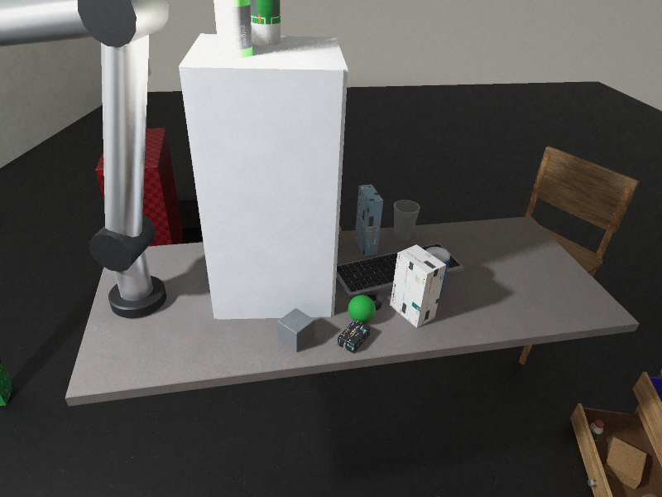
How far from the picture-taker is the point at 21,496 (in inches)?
66.17

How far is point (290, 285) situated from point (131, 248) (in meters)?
0.36

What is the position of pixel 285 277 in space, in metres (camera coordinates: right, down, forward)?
(-0.104, 0.066, 1.113)

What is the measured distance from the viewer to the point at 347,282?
128.3cm

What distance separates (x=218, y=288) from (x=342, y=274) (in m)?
0.35

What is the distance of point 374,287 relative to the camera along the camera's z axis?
127.2cm

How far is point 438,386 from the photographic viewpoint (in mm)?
2140

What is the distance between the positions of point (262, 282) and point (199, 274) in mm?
280

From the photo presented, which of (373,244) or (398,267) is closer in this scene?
(398,267)

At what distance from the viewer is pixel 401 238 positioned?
4.858 feet

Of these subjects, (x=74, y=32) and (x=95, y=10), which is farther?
(x=74, y=32)

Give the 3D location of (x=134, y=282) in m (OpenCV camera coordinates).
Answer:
(-0.463, 0.079, 1.136)

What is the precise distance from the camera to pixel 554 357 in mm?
2307

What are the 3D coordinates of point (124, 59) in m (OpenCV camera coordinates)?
(-0.353, -0.324, 0.824)

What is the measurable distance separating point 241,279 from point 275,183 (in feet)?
0.86

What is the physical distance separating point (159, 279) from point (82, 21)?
25.14 inches

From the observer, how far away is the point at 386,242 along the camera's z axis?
4.834 feet

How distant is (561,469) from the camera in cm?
184.0

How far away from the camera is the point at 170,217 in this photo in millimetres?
2537

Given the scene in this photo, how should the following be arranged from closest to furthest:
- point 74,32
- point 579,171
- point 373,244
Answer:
point 74,32 < point 373,244 < point 579,171

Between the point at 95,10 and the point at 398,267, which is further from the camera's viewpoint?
the point at 398,267

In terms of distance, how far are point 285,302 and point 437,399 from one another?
1.20m

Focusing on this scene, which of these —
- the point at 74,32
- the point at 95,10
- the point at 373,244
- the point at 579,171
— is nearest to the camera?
the point at 95,10
